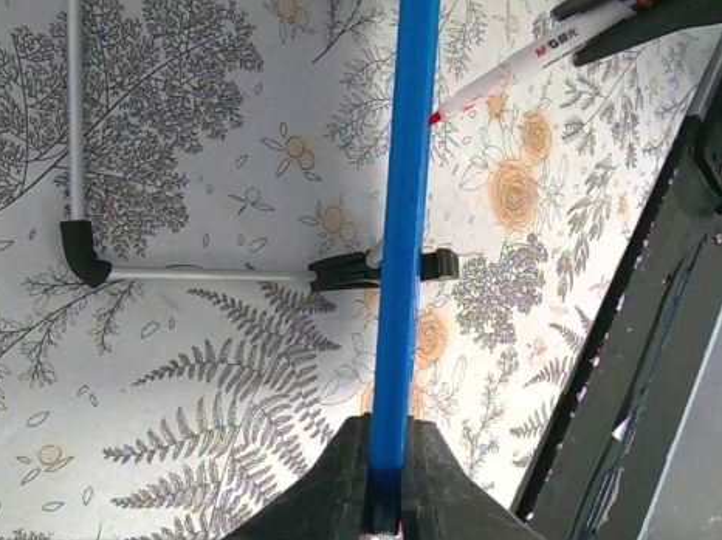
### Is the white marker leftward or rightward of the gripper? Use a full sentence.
Aligning the TCP with the white marker requires a shift to the right.

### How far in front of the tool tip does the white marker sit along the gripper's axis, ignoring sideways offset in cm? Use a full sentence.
In the pointing direction, the distance still to close between the jaws and the white marker is 14.9 cm.

